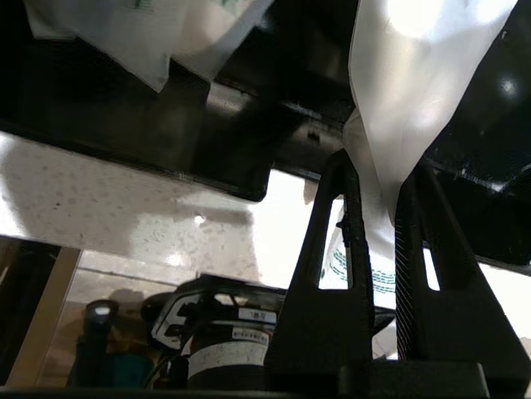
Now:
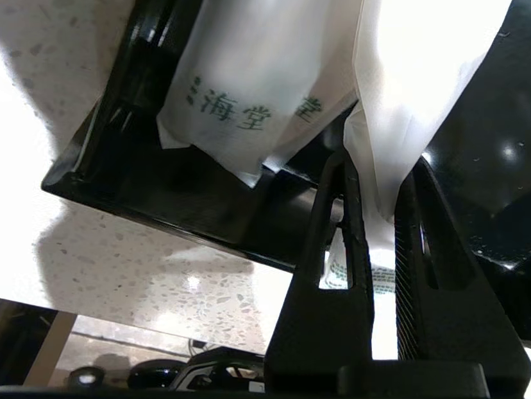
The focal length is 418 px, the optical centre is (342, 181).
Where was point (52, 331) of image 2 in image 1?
[57, 265]
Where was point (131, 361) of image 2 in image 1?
[144, 294]
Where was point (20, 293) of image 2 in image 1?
out of view
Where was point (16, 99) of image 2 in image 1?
out of view
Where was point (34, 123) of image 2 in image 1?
out of view
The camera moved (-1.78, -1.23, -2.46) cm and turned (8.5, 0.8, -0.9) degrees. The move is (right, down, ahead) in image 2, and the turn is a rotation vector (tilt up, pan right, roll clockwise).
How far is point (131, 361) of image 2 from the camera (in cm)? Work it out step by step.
Match in image 1: (144, 294)
Lens distortion: small
Without the rotation = (144, 294) rotated by (-8.5, -0.8, 0.9) degrees = (124, 361)
Parallax in x = 124 − 131 = -7 px, too small to triangulate
Estimated depth ≈ 155.1 cm
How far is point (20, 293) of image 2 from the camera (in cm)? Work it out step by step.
Match in image 1: out of view, so can't triangulate
Estimated depth ≈ 18.9 cm
